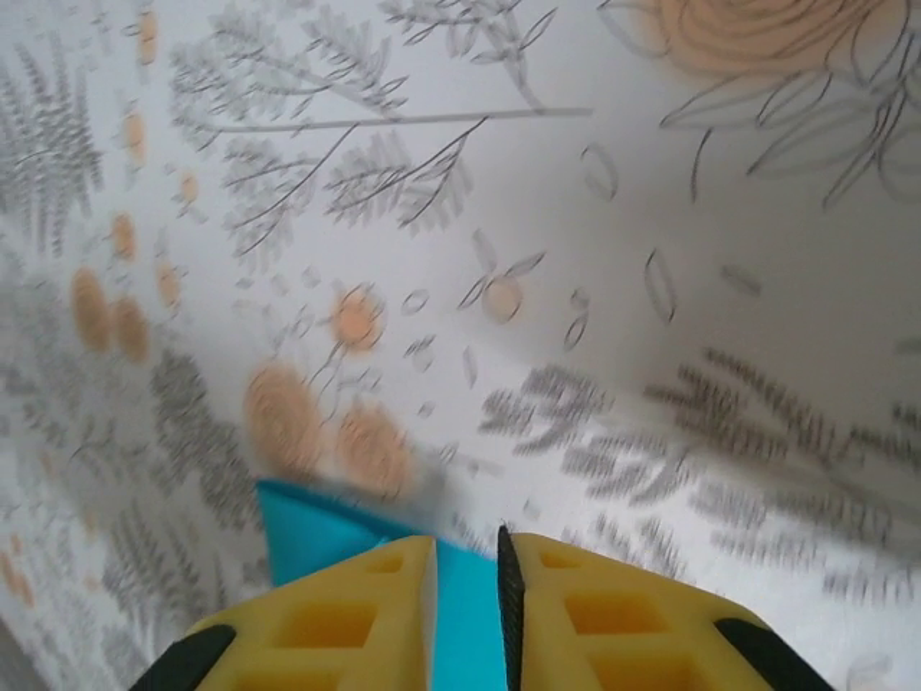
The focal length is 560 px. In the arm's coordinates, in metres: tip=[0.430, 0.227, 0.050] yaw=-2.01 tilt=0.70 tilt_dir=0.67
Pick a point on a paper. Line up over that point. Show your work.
Paper: at (311, 521)
Where the gripper would land: (571, 487)
Gap right in the picture ~ -0.087 m
Gap up in the picture ~ -0.031 m
Picture right, in the arm's axes = (cos(yaw), sin(yaw)) = (cos(-2.01), sin(-2.01)) = (-0.425, -0.905)
Picture up, in the arm's axes = (-sin(yaw), cos(yaw)) = (0.905, -0.425)
Move = gap right * picture right + gap up * picture up = -0.087 * (-0.425, -0.905) + (-0.031) * (0.905, -0.425) = (0.009, 0.092) m
New position = tip + move = (0.430, 0.227) + (0.009, 0.092) = (0.439, 0.319) m
Length of the move = sqrt(0.009**2 + 0.092**2) = 0.092 m
Already lined up (within 0.02 m)? 0.092 >= 0.02, so no
